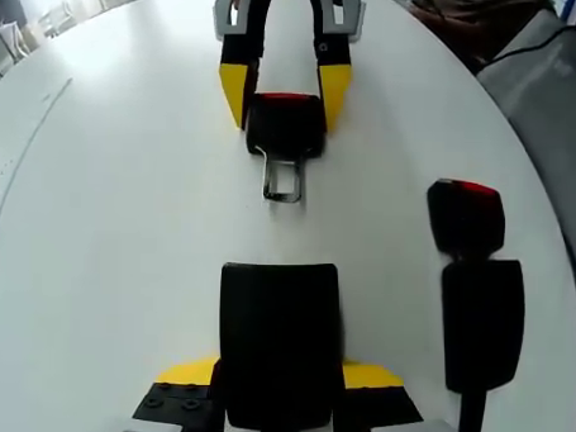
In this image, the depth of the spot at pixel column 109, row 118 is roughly 203 millimetres.
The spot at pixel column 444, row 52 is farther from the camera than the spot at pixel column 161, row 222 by 134 millimetres.
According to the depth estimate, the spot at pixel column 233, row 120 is 196 millimetres from the camera.
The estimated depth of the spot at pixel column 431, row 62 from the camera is 265 millimetres.
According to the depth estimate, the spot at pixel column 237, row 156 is 180 millimetres from the camera.
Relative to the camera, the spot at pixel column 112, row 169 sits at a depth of 175 millimetres.
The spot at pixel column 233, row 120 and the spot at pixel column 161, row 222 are 95 millimetres apart.
